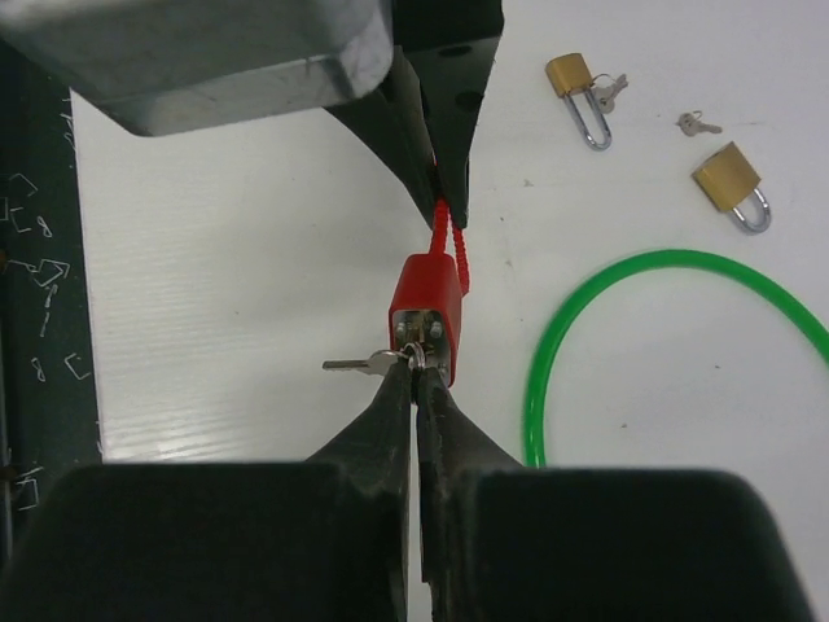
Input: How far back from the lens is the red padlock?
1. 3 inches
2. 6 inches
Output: 2. 6 inches
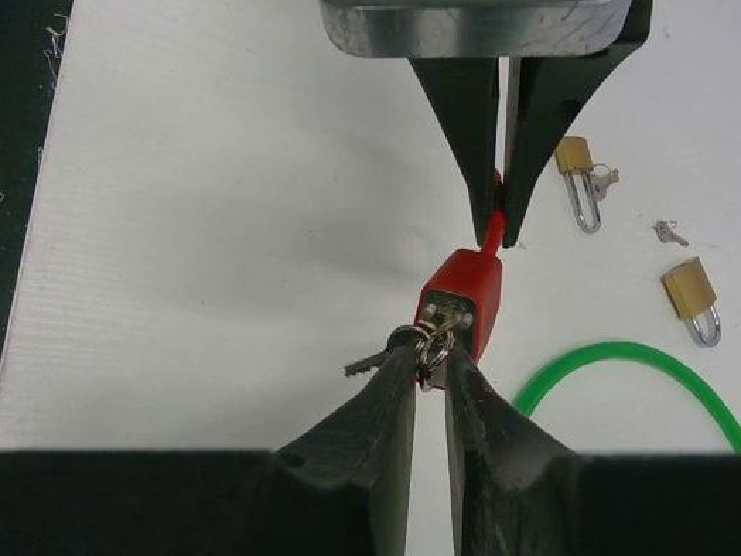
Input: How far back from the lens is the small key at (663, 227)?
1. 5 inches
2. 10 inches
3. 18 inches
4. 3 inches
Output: 3. 18 inches
